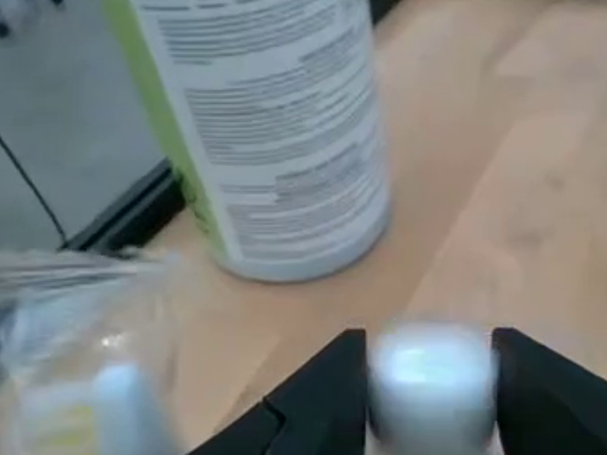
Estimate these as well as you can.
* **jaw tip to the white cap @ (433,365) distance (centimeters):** 1.4
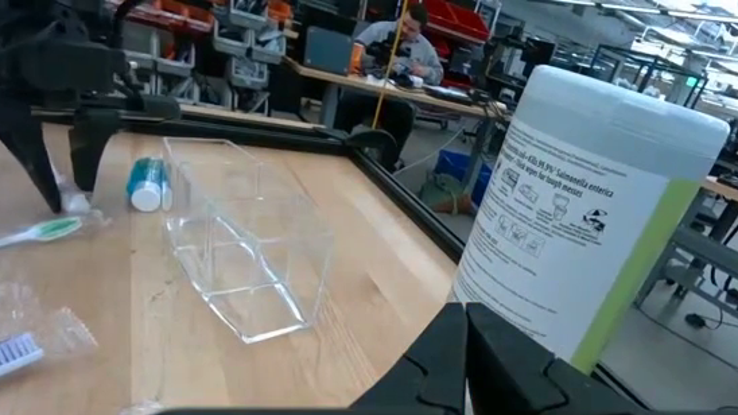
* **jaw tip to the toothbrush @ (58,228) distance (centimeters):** 35.6
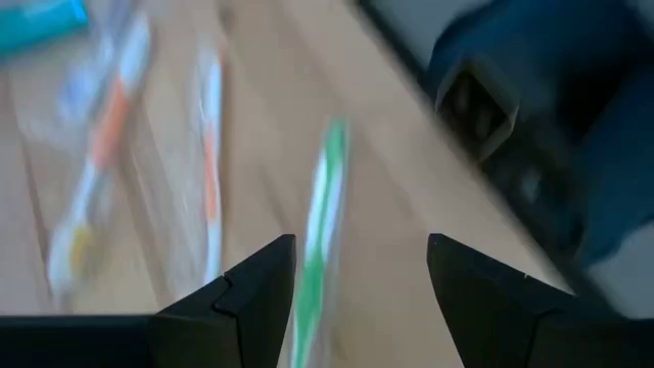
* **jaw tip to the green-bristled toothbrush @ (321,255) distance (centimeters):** 6.6
